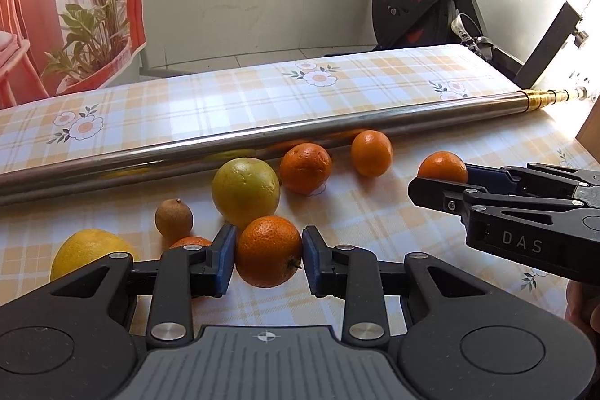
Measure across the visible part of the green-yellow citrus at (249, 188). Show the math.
Physical size ≈ 4.5 cm
Edges: (215, 205), (276, 175)
Size in pixels = √((276 − 215)² + (205 − 175)²) = 68 px
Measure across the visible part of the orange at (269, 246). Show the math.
Physical size ≈ 3.1 cm
Edges: (266, 288), (272, 215)
Size in pixels = √((272 − 266)² + (288 − 215)²) = 73 px
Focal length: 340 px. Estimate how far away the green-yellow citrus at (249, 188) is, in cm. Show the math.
Depth = focal length × physical size / size in pixels = 340 × 4.5 / 68 = 22.5 cm
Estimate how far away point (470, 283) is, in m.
0.072
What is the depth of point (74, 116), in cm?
32.5
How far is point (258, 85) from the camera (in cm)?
37.3
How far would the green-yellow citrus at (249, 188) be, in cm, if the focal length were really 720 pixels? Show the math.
Depth = focal length × physical size / size in pixels = 720 × 4.5 / 68 = 47.6 cm
